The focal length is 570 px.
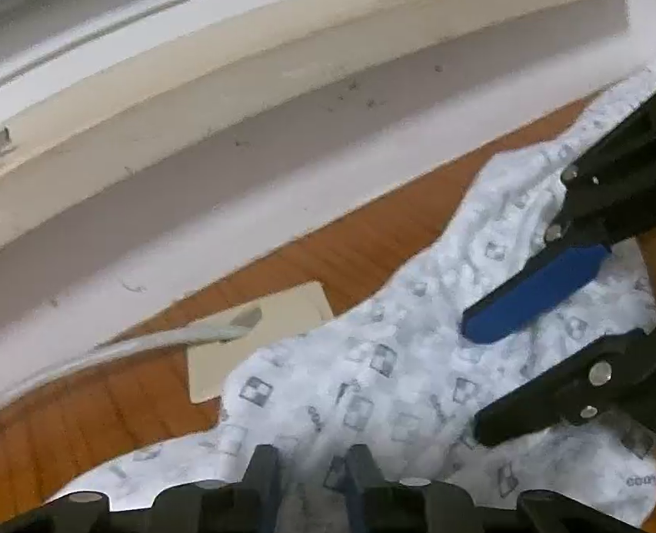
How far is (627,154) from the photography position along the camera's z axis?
17.8cm

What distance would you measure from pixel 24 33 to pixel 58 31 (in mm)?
20

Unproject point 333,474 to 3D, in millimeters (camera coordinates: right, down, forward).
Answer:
(2, 60, 158)

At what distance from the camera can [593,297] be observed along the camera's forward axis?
20.5 cm

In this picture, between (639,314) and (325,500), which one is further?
(639,314)

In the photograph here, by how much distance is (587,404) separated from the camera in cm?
14.6

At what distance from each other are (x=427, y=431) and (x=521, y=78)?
0.900 ft

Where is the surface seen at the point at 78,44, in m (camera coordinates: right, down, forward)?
(-0.145, -0.135, 0.301)

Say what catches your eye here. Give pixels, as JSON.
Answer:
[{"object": "pale window ledge", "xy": [222, 64]}]

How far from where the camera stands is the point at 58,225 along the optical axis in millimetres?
248

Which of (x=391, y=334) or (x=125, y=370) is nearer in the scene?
(x=391, y=334)

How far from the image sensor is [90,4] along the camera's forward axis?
0.294 meters

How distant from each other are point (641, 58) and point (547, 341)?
36.3 cm

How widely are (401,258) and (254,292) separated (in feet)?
0.244

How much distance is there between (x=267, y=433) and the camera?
0.171m

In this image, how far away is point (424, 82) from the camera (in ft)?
1.064

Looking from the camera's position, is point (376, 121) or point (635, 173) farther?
point (376, 121)

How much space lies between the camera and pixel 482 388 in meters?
0.192
